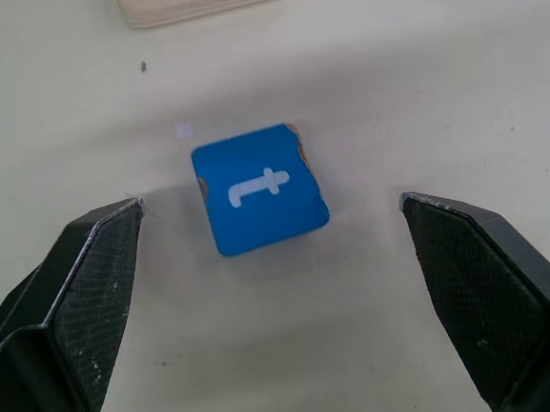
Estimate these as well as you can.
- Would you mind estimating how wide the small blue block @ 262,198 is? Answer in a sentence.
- In reality, the small blue block @ 262,198 is 3.0 centimetres wide.
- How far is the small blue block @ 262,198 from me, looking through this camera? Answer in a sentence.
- Relative to the camera, the small blue block @ 262,198 sits at a depth of 10.1 centimetres.
